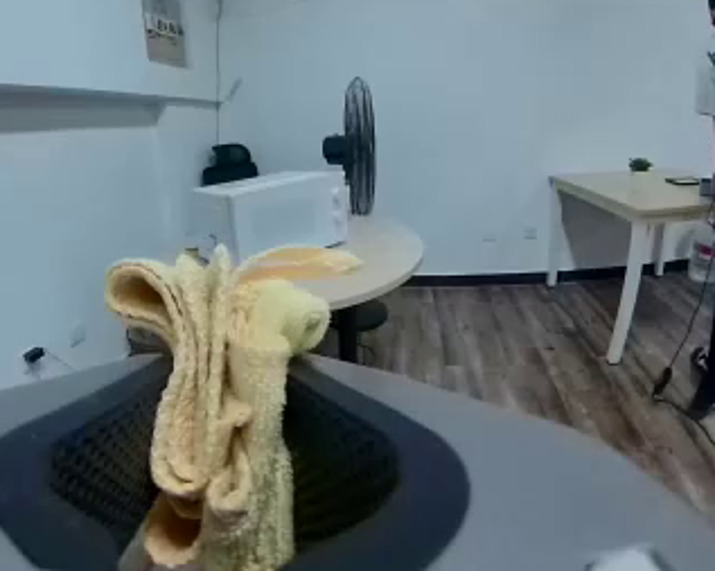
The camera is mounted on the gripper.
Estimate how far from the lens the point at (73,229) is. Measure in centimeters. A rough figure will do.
112 cm
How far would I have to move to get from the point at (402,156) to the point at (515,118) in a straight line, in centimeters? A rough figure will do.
78 cm
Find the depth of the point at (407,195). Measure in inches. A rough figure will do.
92 in
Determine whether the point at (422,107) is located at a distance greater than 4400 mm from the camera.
no
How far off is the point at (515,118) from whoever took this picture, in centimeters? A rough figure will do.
208 cm
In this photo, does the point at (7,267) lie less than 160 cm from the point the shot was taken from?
yes
